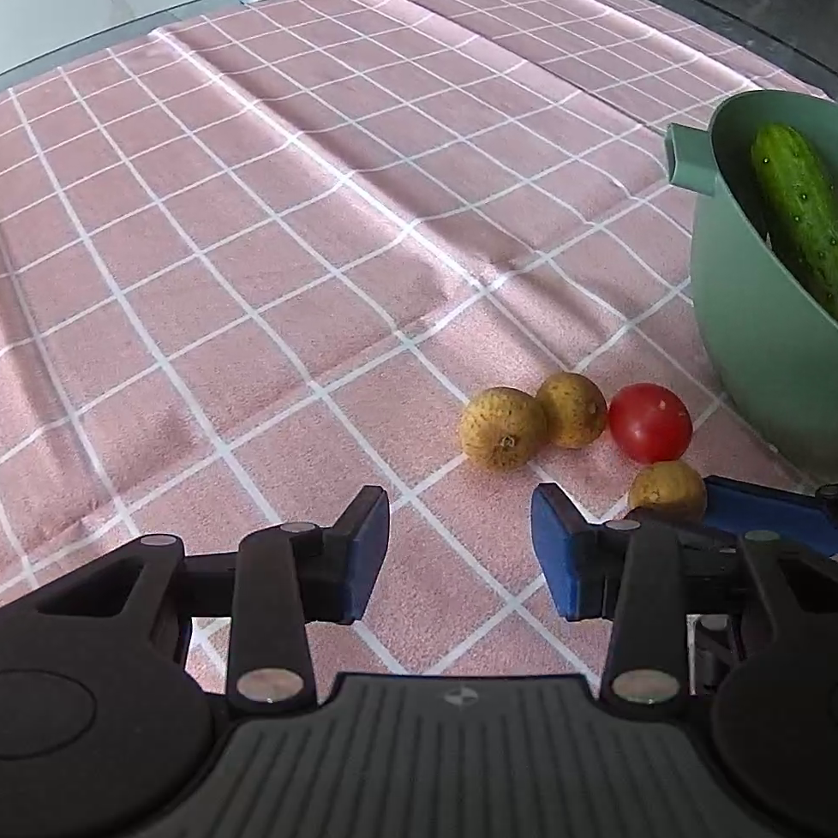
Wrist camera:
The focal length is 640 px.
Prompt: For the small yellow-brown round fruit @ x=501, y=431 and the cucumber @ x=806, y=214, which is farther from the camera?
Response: cucumber

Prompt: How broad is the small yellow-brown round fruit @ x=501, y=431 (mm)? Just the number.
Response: 27

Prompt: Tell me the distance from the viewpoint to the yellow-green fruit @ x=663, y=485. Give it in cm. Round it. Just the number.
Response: 18

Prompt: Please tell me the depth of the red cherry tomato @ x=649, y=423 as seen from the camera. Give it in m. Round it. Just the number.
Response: 0.20

